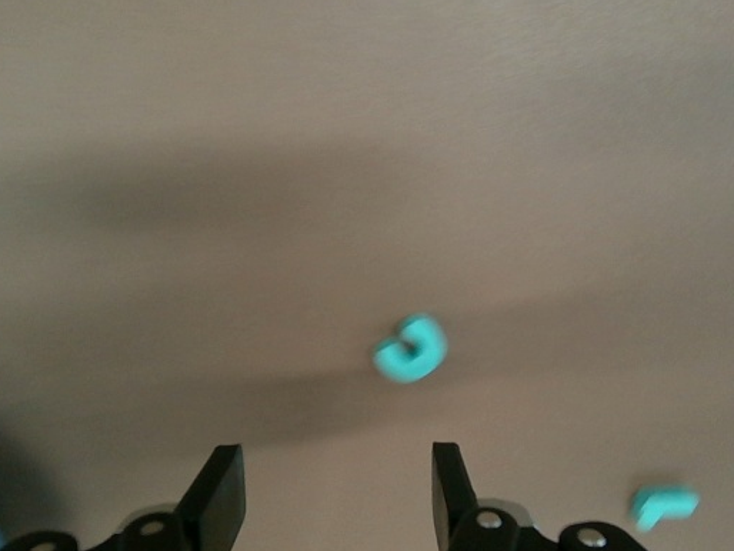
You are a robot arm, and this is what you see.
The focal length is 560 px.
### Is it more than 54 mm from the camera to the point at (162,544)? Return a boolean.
True

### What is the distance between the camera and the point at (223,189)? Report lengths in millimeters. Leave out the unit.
205

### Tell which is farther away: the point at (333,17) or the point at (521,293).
point at (521,293)

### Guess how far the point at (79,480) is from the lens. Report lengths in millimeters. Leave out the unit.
236

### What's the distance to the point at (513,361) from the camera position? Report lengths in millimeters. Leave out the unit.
233

